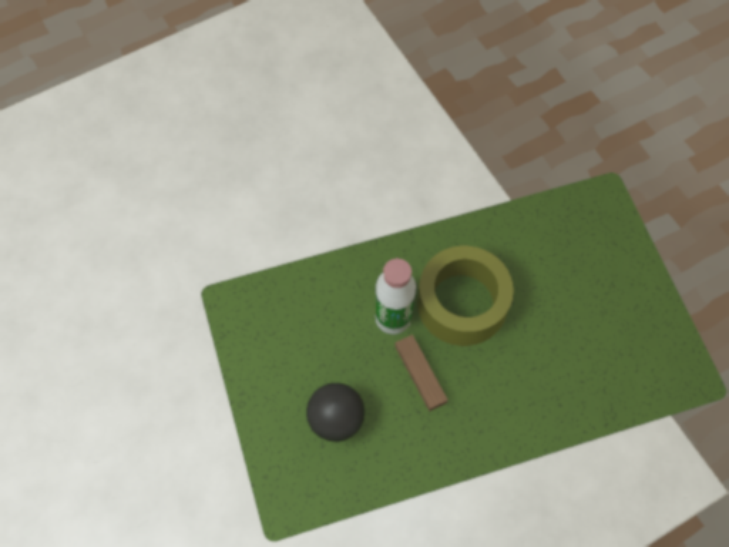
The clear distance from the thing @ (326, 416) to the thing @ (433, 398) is 7cm.
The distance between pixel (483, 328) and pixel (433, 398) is 10cm.
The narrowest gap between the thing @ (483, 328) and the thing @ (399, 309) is 1cm.
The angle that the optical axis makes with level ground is 65 deg.
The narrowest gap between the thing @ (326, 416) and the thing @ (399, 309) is 9cm.
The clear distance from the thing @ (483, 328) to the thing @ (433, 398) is 2cm.
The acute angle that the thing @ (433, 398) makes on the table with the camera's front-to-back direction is 26 deg.
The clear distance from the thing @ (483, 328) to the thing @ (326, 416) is 12cm.
